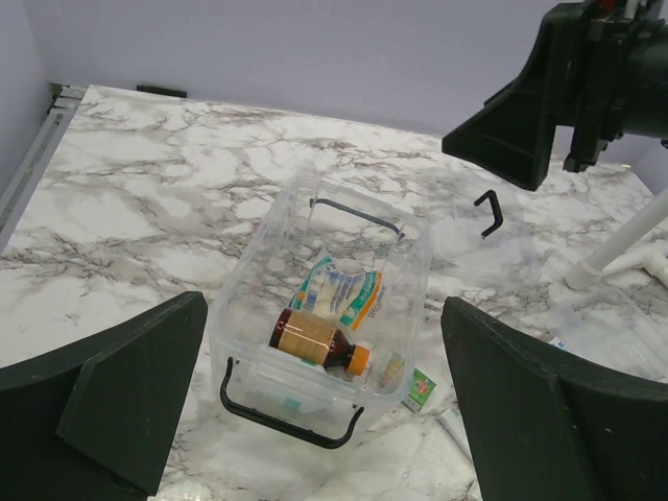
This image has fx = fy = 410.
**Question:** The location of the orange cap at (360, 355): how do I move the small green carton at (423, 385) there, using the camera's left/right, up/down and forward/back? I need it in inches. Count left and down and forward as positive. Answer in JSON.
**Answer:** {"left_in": 2.6, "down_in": -1.4, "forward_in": -0.6}

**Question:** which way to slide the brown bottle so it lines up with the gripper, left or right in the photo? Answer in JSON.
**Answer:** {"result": "right"}

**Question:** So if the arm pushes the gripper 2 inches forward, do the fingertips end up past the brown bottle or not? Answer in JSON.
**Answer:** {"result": false}

